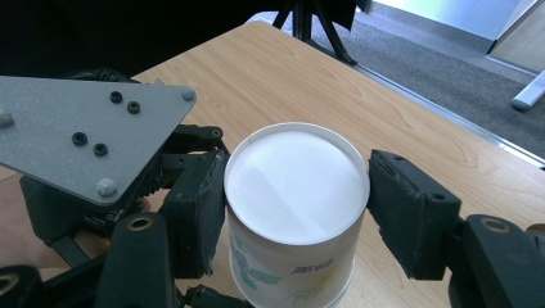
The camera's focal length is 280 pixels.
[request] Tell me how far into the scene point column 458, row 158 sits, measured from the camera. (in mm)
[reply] 324
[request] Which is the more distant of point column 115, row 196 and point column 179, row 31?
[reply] point column 179, row 31
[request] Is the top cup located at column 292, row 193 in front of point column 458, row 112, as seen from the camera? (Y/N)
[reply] Y
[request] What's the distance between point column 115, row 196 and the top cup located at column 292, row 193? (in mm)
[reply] 59
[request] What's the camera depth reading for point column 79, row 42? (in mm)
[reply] 1045
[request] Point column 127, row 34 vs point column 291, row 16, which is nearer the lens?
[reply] point column 127, row 34
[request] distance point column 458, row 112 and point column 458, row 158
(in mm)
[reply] 1098
